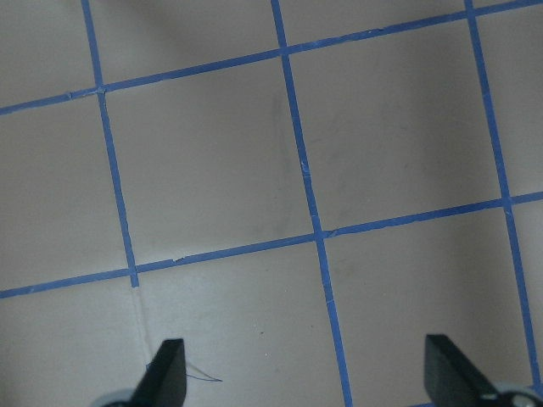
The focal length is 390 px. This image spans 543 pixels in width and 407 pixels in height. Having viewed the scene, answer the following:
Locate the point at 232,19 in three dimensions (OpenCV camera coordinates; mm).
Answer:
(-52, -235, 502)

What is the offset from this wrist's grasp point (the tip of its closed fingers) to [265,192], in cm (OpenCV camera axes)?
(-2.2, -7.1, 34.4)

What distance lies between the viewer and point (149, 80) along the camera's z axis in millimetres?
508

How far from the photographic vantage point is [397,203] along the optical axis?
497 mm

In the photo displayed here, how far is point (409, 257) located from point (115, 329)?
39.0cm

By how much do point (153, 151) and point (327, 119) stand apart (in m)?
0.227

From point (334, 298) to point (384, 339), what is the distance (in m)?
0.081

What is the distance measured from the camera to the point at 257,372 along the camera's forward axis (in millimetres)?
508

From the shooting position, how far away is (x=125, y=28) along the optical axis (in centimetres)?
50.8

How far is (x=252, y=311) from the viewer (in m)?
0.507

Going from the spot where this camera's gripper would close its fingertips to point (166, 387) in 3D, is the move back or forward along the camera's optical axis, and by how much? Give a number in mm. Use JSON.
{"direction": "back", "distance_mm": 39}

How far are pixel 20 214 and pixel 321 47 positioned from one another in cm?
44.7

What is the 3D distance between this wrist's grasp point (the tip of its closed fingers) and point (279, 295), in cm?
35.0

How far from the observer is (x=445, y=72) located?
49.1 centimetres

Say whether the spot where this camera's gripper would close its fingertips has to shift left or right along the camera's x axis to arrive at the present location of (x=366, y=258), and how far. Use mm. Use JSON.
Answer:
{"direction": "right", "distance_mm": 106}

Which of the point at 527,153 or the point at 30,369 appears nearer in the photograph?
the point at 527,153

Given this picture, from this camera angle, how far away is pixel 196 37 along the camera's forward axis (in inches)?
19.83

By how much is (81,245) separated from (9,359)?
0.604 ft

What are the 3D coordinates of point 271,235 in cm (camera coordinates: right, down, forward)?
(-0.3, 4.1, 50.4)

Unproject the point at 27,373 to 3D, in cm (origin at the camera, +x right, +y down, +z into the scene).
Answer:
(-32.7, 22.6, 52.1)

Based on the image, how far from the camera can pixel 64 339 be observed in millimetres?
518

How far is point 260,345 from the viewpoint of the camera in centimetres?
50.7

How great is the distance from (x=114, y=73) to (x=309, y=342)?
1.400 ft
